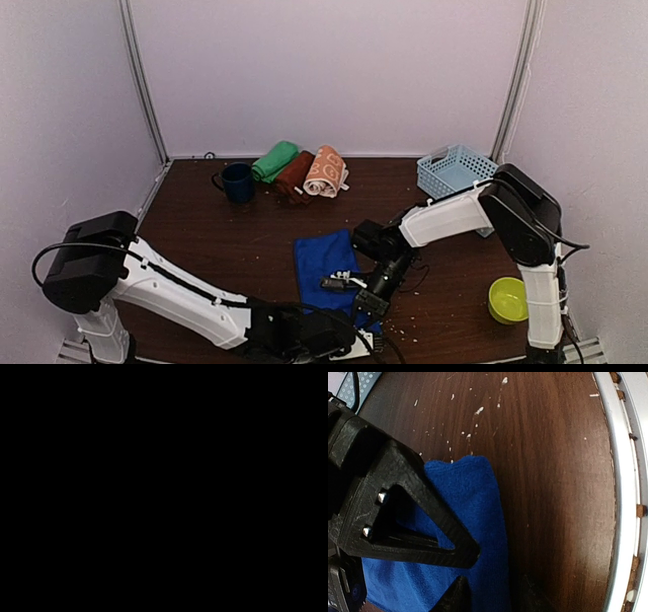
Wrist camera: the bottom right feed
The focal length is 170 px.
What's the z-distance of the white rail at column 623, row 497 from the camera (centimetres)?
Answer:
Approximately 7.3cm.
Relative to the camera, is the spot at column 398, row 570 nearer than the spot at column 597, row 450? Reply YES or NO.
Answer:
NO
Tell me the distance between the camera and the spot at column 476, row 540. I need it in centimetres.
Answer:
I'd say 9.2cm.
hey which is further back, the spot at column 614, row 516 or the spot at column 424, row 526
Answer:
The spot at column 424, row 526 is the more distant one.
Estimate the distance that separates the white rail at column 623, row 497 and the spot at column 461, row 510. I need it in centimetres.
Answer:
I get 9.0cm.
What depth does the camera see the spot at column 433, row 416 at (centimetres)?
Answer:
Looks like 14.6cm.
